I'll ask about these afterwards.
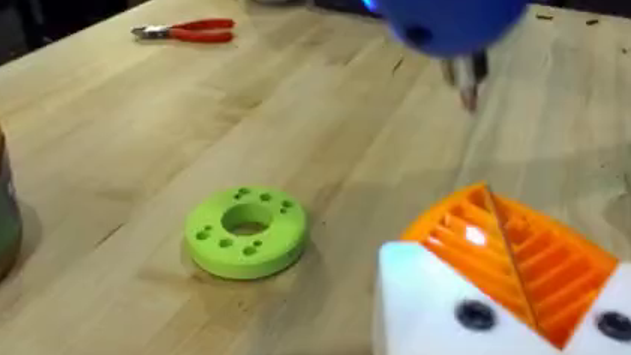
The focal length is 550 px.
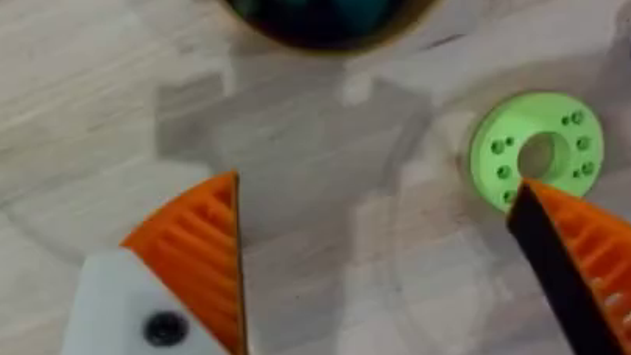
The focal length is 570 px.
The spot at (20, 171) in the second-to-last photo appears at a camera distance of 49.4 centimeters.
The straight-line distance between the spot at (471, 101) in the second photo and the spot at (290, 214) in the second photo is 15.3 centimeters.
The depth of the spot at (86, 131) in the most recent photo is 38.4 centimeters.
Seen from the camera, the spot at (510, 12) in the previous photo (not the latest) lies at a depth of 10.6 centimeters.
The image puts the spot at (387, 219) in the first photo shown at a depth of 43.8 centimeters.
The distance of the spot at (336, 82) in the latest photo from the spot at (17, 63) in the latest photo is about 22.2 centimeters.
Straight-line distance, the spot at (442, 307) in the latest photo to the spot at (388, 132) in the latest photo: 13.9 centimeters.
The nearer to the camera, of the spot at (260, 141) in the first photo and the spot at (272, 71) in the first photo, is the spot at (260, 141) in the first photo.
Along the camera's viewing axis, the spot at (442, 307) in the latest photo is 44.3 centimeters out.
